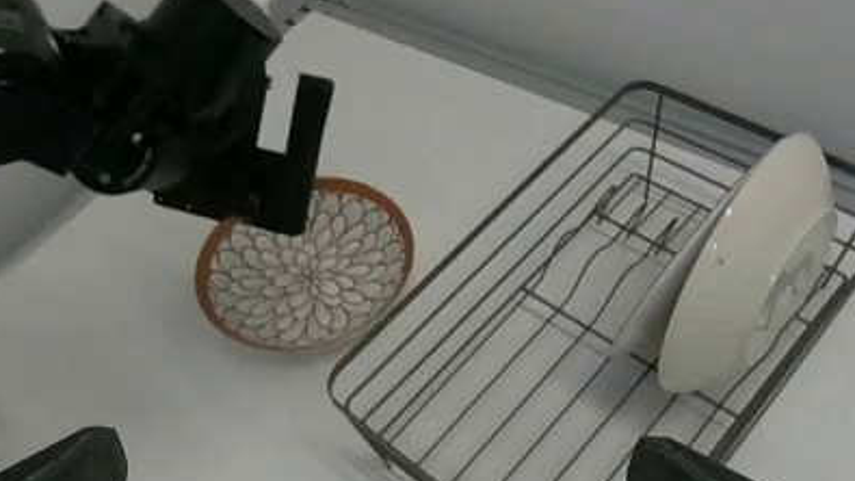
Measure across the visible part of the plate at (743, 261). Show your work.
True size ~ 18.1 cm
Edges: (689, 390), (821, 154)
Size in the image = sqrt((821 - 689)**2 + (390 - 154)**2) = 270 px
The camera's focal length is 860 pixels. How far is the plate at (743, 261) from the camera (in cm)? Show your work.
Distance from the camera = focal length * true size / size in the image = 860 * 18.1 / 270 = 57.7 cm
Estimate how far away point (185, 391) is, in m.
0.757
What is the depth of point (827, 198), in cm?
57.8
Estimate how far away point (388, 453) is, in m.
0.640
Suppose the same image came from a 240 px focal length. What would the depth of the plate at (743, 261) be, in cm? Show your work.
Distance from the camera = focal length * true size / size in the image = 240 * 18.1 / 270 = 16.1 cm
